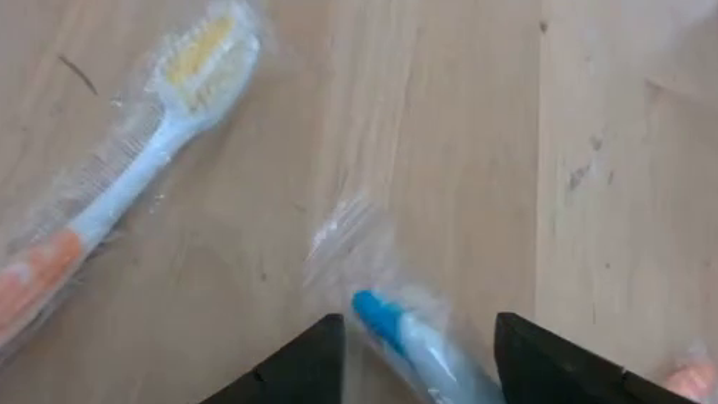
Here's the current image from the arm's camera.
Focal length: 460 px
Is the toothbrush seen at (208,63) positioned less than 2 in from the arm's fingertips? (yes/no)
No

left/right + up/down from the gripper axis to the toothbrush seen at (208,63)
2.1 in left / 2.4 in up

